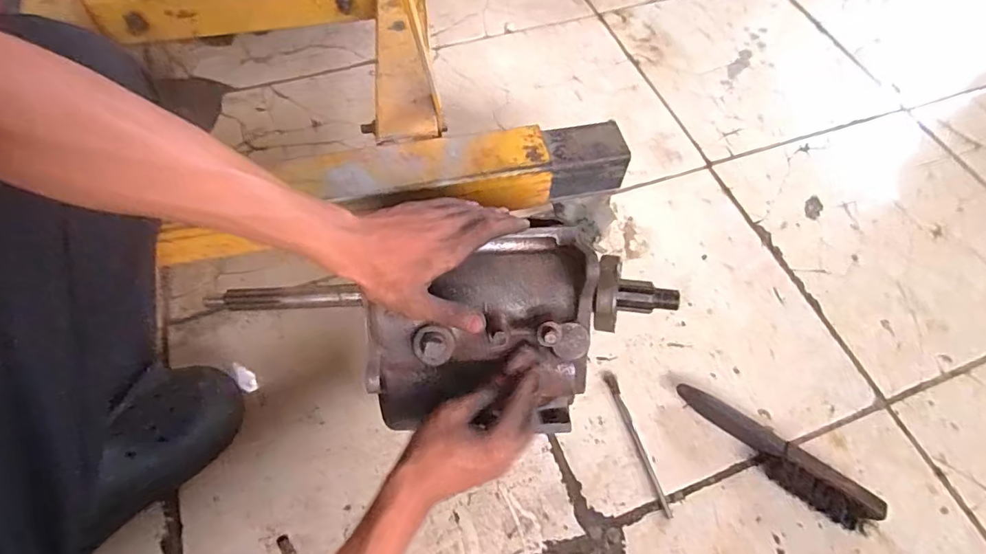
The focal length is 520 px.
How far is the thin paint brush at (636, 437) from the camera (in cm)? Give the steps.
Edges: (606, 370), (672, 518)
Real size across the line of sight ≈ 19.0 cm
Size in the image = √((672 - 606)² + (518 - 370)²) = 162 px
Depth = focal length × real size / size in the image = 520 × 19.0 / 162 = 61.0 cm
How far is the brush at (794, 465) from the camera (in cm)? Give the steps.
Edges: (675, 387), (881, 520)
Real size across the line of sight ≈ 27.6 cm
Size in the image = √((881 - 675)² + (520 - 387)²) = 245 px
Depth = focal length × real size / size in the image = 520 × 27.6 / 245 = 58.6 cm
